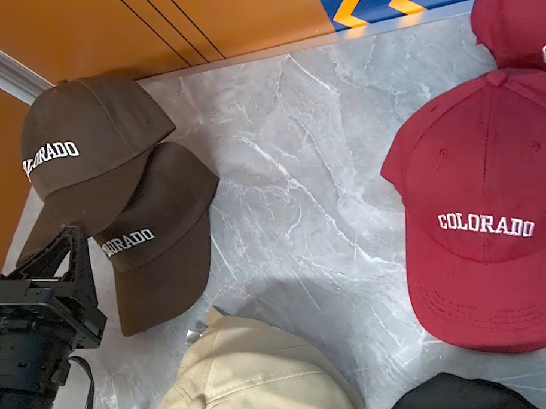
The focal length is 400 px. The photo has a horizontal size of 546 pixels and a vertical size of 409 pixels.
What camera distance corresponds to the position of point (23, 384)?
1.142ft

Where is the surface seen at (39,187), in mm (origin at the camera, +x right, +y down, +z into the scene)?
(-279, -17, 571)

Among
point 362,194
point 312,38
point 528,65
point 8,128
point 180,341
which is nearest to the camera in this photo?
point 528,65

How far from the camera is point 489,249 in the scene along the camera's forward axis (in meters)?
0.32

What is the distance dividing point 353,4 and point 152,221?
0.38m

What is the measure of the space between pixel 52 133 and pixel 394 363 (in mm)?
490

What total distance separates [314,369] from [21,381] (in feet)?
0.74

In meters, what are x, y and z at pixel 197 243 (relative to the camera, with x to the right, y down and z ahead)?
(-0.093, 0.050, 0.557)

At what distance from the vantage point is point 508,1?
0.37m

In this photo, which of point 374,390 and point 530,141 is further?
point 374,390

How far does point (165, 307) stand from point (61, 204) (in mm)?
170

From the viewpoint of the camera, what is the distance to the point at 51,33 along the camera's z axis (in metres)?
0.76

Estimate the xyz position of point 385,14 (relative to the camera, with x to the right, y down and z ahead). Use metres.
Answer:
(0.162, -0.249, 0.561)

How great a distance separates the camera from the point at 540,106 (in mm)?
285

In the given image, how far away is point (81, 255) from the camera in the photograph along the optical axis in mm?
425

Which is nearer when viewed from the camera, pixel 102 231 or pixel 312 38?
pixel 102 231

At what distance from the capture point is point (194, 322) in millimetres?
529

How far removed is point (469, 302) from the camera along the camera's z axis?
1.090 ft

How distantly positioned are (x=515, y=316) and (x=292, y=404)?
20.3 centimetres

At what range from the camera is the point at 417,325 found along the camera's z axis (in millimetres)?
377

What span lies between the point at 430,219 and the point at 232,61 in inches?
17.64

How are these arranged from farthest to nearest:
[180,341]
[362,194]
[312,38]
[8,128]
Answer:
[8,128] > [312,38] > [180,341] > [362,194]

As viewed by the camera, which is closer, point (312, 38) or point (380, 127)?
point (380, 127)
